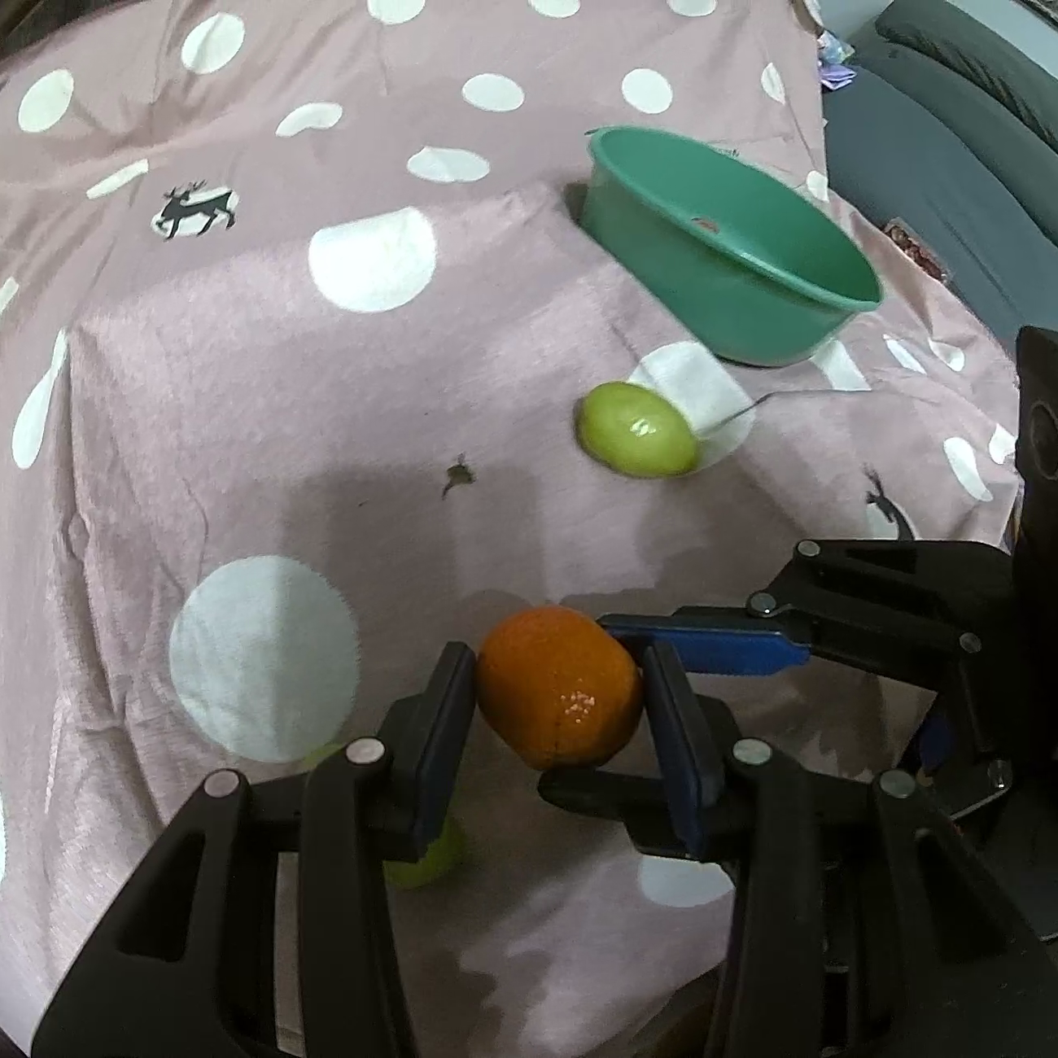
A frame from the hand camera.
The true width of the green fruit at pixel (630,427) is 35 millimeters.
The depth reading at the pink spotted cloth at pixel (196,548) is 143 millimeters.
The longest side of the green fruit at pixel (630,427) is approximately 53 millimeters.
